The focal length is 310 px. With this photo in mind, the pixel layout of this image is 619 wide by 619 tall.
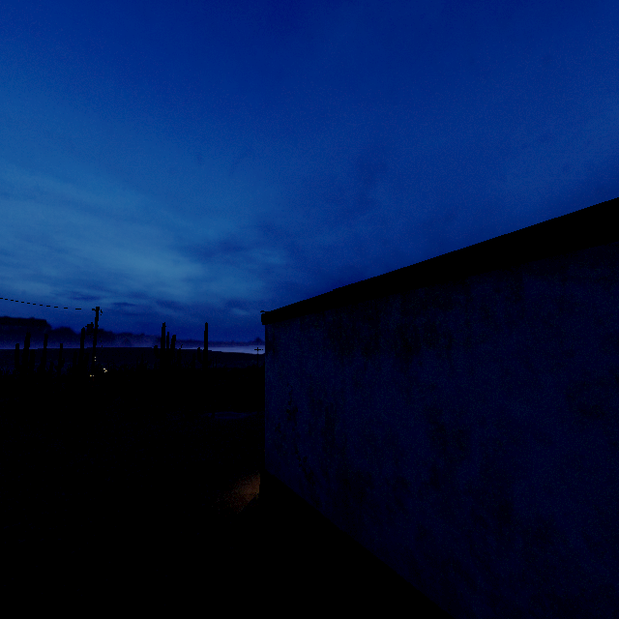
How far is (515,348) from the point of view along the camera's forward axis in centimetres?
256

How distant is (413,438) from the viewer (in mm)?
3400

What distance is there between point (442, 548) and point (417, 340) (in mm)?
2036

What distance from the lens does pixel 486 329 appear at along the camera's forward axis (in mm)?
2773

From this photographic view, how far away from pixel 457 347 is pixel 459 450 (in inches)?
38.0

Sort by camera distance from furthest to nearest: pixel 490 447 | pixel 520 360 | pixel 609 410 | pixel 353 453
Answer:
1. pixel 353 453
2. pixel 490 447
3. pixel 520 360
4. pixel 609 410

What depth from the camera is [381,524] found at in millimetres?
3736

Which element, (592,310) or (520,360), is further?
(520,360)

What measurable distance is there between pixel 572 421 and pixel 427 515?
1.77 m

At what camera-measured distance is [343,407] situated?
14.8ft

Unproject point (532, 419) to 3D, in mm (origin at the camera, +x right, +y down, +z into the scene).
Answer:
(1747, 860, 2426)

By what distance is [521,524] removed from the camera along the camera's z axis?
2.45 meters

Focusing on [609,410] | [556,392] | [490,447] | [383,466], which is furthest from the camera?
[383,466]

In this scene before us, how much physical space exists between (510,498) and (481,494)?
0.84 ft

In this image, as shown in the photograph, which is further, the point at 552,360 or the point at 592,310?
the point at 552,360

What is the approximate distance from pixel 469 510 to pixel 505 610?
70 cm

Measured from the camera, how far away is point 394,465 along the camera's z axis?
11.9 ft

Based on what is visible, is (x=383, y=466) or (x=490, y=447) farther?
(x=383, y=466)

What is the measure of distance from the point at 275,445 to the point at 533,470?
16.3 ft

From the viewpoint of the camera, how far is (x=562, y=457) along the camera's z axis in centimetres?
225

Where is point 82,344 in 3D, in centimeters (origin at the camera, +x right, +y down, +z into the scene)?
(-3453, 538, 4712)

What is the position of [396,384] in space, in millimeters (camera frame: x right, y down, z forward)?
(1025, 887, 3664)

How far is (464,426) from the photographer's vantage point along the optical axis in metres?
2.90
